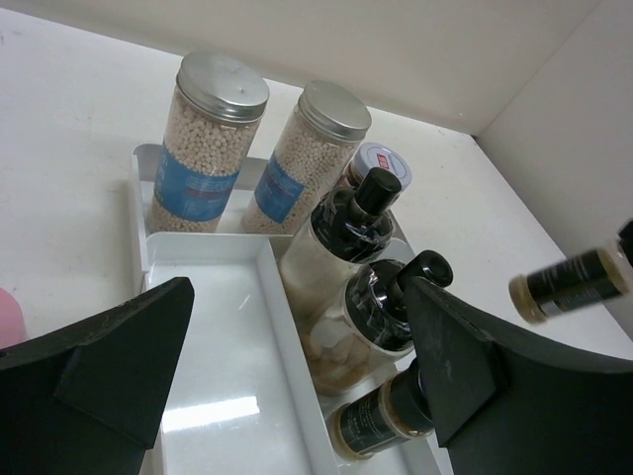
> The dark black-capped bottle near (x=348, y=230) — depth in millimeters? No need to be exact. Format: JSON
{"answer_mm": 262}
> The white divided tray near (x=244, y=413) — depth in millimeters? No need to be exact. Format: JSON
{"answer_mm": 269}
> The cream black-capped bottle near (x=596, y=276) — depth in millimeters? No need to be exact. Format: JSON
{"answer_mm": 254}
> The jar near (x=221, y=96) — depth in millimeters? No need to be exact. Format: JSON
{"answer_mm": 230}
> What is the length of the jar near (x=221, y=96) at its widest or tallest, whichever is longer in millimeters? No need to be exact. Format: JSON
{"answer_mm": 132}
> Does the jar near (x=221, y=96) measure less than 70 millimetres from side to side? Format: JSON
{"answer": true}
